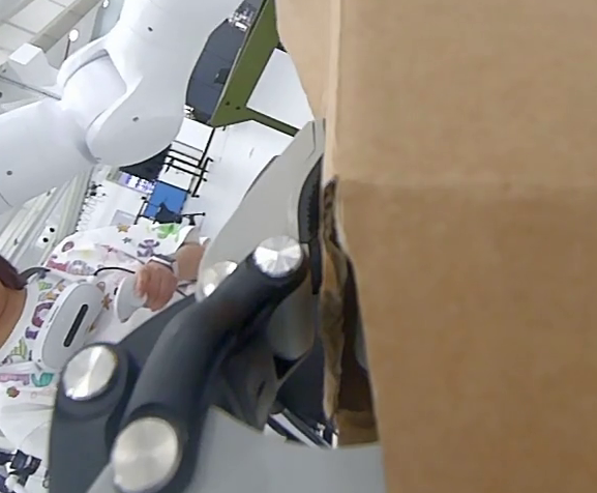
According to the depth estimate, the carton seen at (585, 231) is 6 cm from the camera.
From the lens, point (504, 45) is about 8 cm away.
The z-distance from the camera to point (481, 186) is 6 cm.
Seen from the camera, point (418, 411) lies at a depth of 6 cm.
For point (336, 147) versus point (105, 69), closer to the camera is point (336, 147).
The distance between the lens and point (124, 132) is 49 cm.
